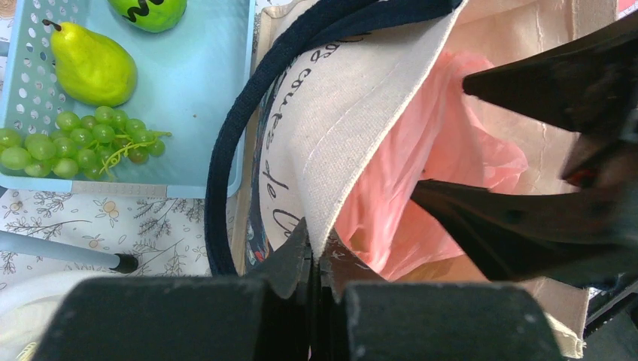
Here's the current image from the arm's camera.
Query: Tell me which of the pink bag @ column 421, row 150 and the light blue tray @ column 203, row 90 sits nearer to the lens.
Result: The pink bag
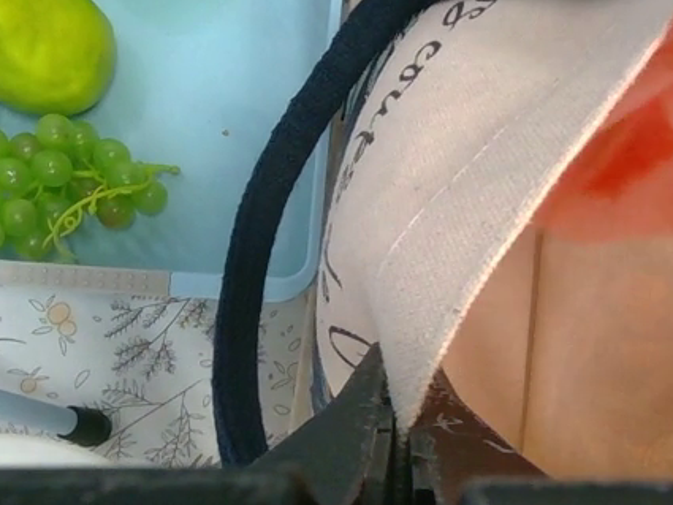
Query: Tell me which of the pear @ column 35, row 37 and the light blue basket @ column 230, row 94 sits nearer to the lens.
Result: The pear
